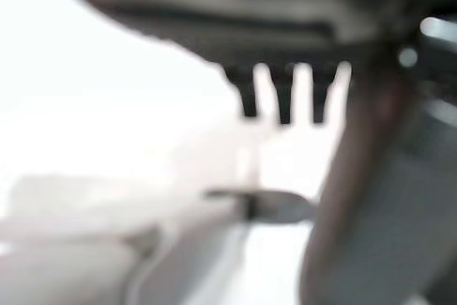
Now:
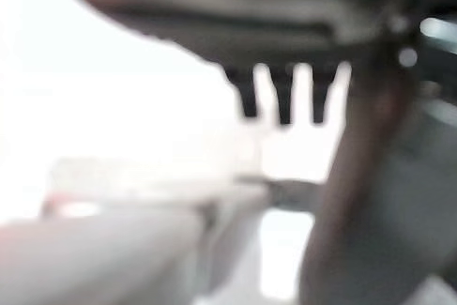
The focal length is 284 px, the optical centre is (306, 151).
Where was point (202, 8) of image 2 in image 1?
on the gripper
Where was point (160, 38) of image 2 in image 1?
on the gripper
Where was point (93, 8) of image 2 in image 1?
on the gripper
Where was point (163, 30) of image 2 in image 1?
on the gripper
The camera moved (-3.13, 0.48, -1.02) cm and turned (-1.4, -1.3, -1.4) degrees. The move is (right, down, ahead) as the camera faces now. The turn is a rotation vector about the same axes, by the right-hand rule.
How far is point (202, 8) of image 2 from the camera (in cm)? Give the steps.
Same point in image 1: it moves with the camera, so can't triangulate
Depth ~ 4.5 cm
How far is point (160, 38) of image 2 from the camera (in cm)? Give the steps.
Same point in image 1: it moves with the camera, so can't triangulate
Depth ~ 5.6 cm
